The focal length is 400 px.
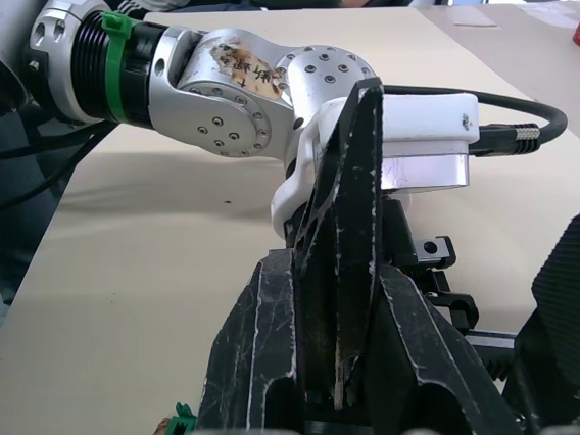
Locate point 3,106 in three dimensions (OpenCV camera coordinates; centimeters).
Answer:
(-14.9, -5.8, 21.0)

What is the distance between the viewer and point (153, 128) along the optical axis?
8.74 inches

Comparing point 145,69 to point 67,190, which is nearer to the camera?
point 145,69

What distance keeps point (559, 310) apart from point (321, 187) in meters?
0.057

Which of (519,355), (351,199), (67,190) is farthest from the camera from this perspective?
(67,190)

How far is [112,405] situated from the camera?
168mm

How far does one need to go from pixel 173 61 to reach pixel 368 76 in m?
0.098

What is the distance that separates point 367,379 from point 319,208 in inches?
1.34

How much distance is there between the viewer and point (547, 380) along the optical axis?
0.086m

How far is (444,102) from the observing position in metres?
0.105

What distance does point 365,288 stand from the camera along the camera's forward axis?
0.072 metres

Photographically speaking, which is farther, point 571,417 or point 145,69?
point 145,69

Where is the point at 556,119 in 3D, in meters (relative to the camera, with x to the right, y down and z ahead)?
(0.091, -0.033, 0.134)

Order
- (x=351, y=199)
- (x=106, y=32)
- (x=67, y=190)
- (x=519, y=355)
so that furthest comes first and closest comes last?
1. (x=67, y=190)
2. (x=106, y=32)
3. (x=519, y=355)
4. (x=351, y=199)

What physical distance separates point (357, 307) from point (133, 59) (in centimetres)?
18.3

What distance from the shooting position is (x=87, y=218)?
25.7 centimetres

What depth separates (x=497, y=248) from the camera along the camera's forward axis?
22.7cm

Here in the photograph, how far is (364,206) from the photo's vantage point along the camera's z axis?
70mm

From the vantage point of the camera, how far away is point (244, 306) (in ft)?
0.234

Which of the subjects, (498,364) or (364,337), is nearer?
(364,337)

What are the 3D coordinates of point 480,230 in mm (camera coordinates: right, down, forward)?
(115, 8, 239)

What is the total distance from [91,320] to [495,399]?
194 mm
